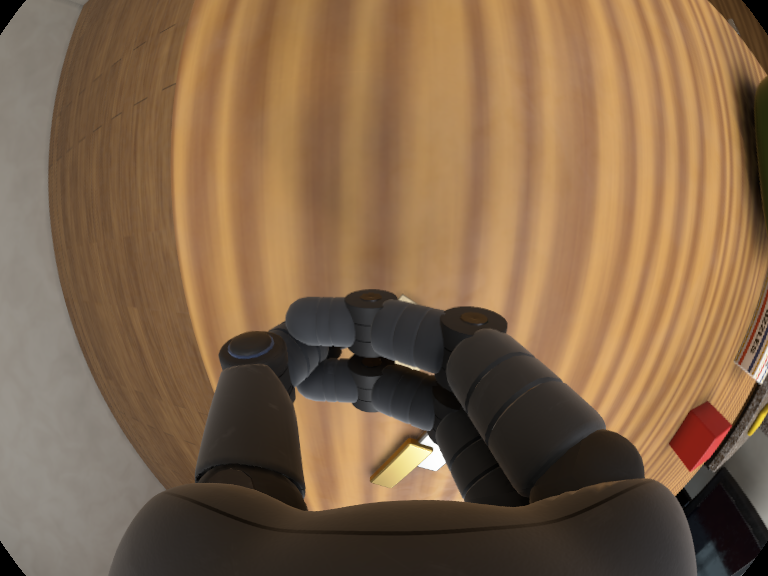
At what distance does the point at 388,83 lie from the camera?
15.2cm

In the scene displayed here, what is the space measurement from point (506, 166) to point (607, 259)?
0.398ft

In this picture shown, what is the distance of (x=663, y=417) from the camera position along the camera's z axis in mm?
244

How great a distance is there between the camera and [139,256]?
47.71 inches

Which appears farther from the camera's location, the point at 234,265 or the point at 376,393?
the point at 234,265

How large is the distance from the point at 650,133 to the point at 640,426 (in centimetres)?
38.9

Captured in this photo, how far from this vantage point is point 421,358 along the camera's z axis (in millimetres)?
90

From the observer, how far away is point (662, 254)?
17.3 cm

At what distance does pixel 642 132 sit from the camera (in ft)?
0.459

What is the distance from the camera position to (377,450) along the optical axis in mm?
258

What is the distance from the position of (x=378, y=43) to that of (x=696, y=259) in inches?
15.28

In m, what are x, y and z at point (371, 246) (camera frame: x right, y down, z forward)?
(-0.009, -0.029, 0.190)

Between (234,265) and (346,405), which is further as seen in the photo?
(346,405)

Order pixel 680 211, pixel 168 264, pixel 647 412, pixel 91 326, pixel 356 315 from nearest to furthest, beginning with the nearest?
pixel 356 315, pixel 680 211, pixel 647 412, pixel 168 264, pixel 91 326

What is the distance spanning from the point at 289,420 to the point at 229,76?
24.0 centimetres

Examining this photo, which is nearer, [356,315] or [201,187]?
[356,315]

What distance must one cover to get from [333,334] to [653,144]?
1.005ft

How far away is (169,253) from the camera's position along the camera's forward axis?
1195 millimetres

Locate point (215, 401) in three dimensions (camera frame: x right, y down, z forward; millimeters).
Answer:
(-50, 33, 66)

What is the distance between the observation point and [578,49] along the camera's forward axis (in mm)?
125

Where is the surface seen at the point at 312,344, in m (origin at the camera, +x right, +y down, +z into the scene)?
(-0.029, 0.023, 0.109)

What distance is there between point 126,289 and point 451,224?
6.882 ft

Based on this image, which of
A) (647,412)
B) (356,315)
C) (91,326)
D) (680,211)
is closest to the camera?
(356,315)
